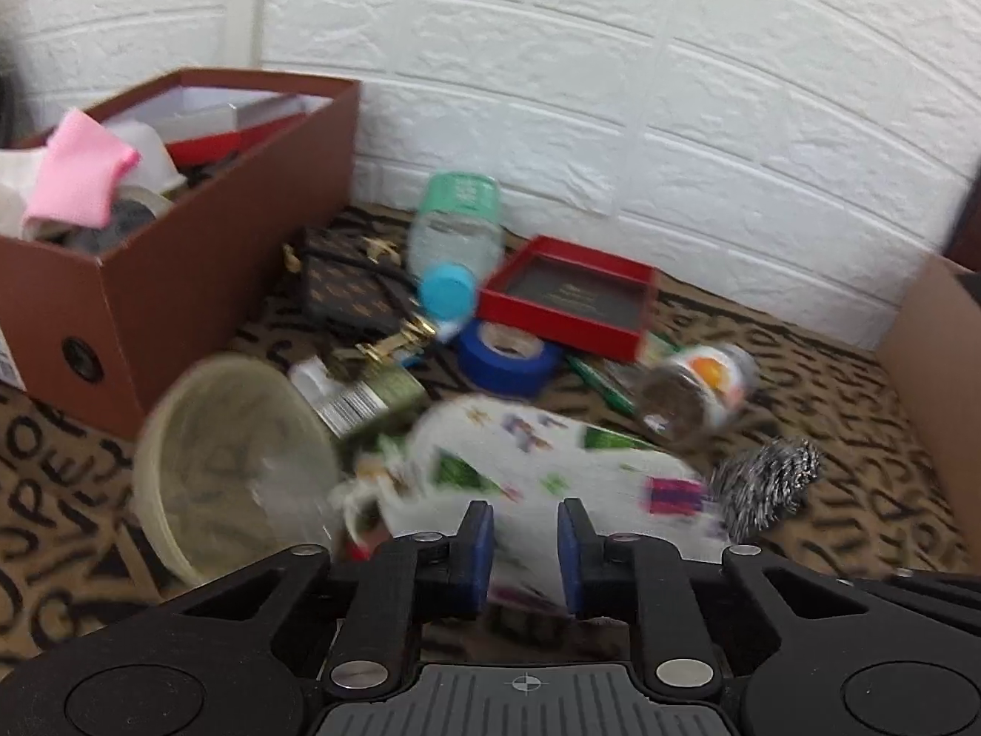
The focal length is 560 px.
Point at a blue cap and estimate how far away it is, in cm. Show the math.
Pixel: (448, 293)
Edges: (418, 292), (476, 292)
Size in the image = 476 − 418 = 58 px
Actual size ≈ 3.2 cm
Distance = focal length × actual size / size in the image = 560 × 3.2 / 58 = 30.9 cm
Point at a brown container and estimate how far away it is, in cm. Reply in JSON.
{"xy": [130, 294], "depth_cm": 17.5}
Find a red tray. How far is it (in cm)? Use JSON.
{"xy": [574, 294], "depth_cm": 37.5}
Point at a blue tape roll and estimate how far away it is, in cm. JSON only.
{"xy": [508, 357], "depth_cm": 30.2}
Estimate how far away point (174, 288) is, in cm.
20.7
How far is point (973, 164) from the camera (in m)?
0.348
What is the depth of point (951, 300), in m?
0.340
